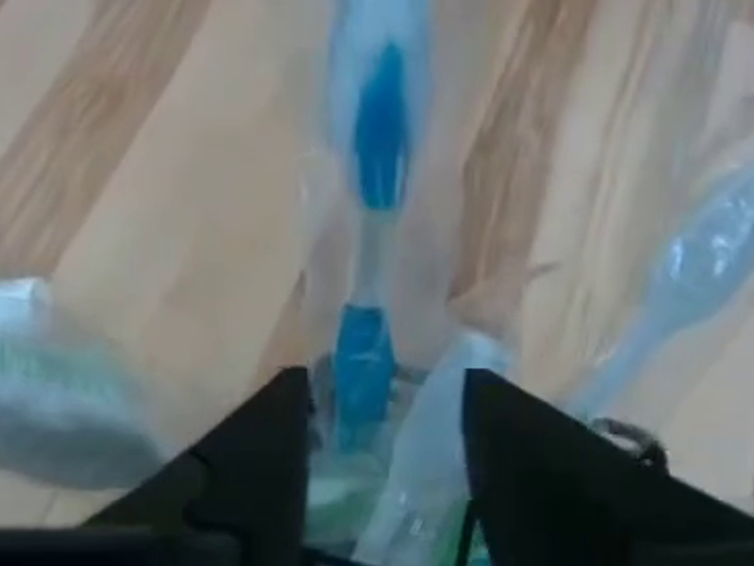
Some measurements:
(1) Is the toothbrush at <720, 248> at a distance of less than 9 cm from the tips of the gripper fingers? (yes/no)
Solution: No.
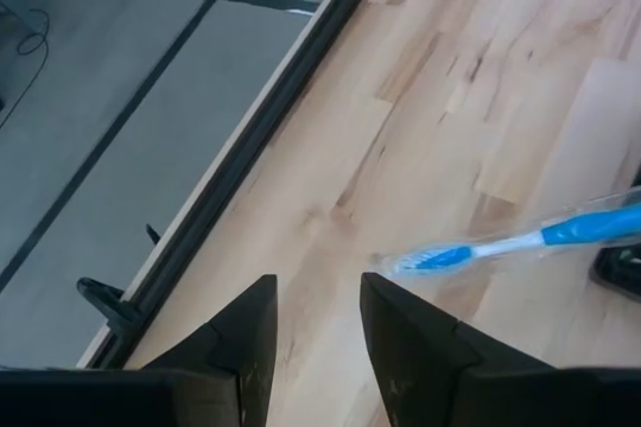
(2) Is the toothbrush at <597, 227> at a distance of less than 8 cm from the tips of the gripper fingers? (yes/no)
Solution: No.
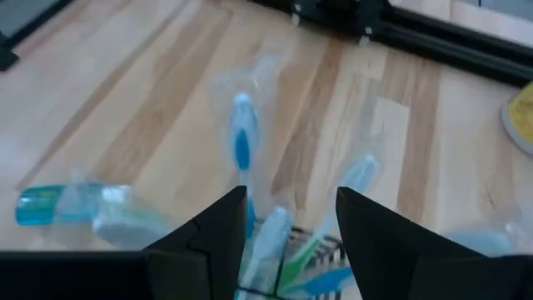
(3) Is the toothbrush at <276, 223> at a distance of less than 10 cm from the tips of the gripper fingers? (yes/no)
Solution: Yes.
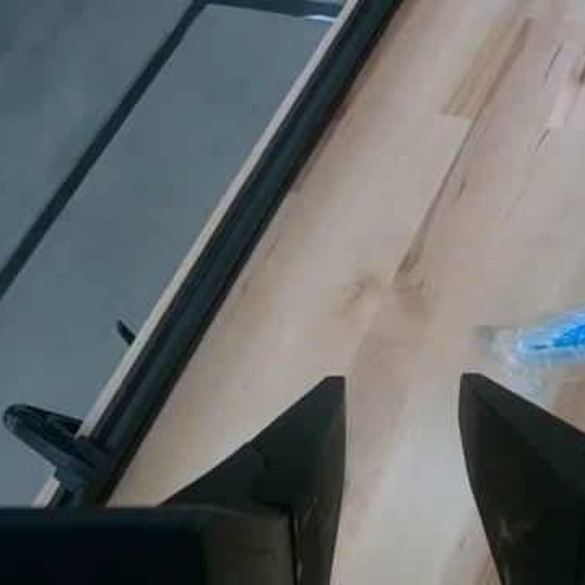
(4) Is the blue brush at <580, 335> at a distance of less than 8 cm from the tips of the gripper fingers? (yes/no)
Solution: Yes.
